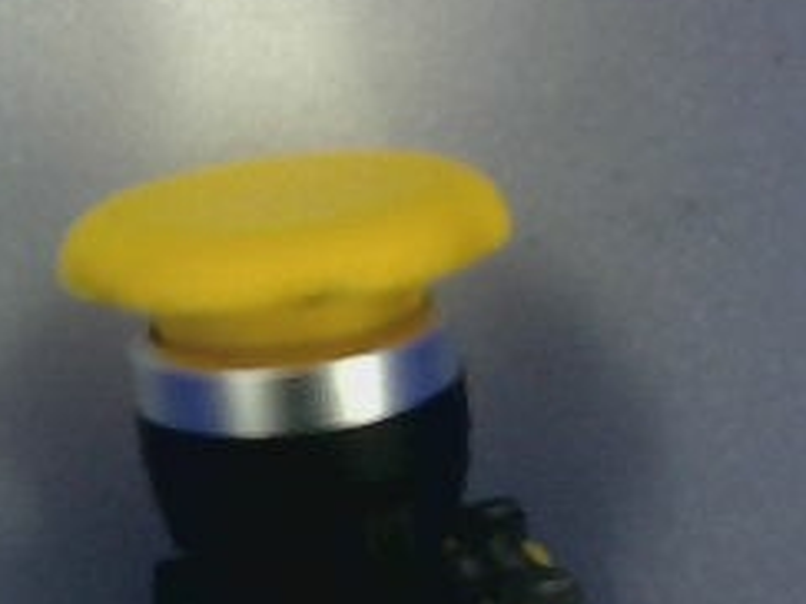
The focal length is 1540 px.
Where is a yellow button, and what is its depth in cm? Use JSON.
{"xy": [270, 260], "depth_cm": 13.7}
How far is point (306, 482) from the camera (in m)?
0.14
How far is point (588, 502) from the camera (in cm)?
17.4
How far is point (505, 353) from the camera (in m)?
0.17
